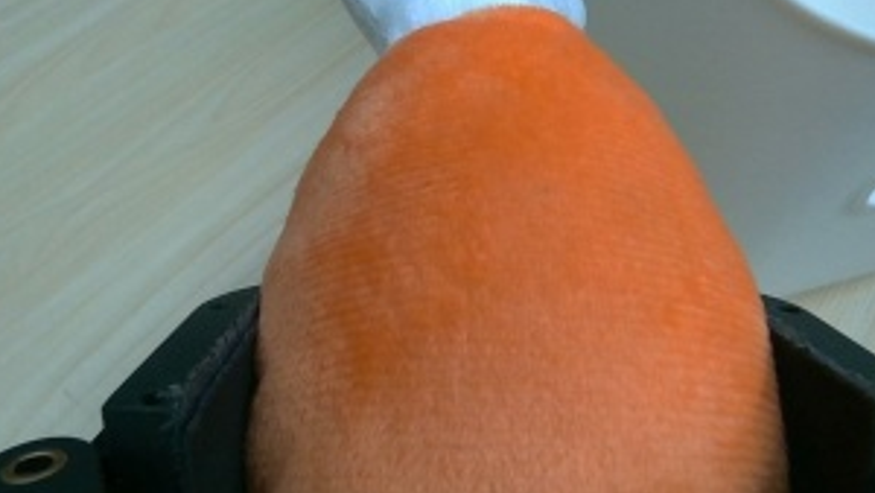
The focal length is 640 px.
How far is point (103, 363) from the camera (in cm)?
23.6
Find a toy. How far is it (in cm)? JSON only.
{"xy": [520, 342], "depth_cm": 6.6}
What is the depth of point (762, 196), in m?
0.177
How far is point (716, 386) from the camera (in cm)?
6.9
